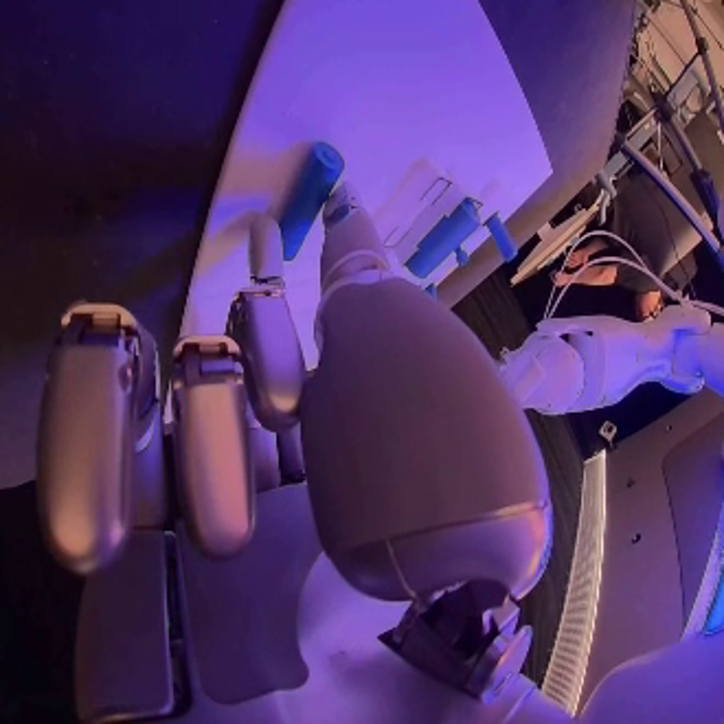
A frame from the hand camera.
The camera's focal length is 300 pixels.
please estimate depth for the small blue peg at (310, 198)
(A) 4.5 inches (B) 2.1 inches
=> A
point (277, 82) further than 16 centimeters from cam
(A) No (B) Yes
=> A
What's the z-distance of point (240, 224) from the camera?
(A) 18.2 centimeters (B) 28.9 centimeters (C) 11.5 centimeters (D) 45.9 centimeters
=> C
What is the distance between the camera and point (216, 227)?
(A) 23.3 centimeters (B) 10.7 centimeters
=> B
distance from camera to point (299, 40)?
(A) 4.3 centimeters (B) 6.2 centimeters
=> B
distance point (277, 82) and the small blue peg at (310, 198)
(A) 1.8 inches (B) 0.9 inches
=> A
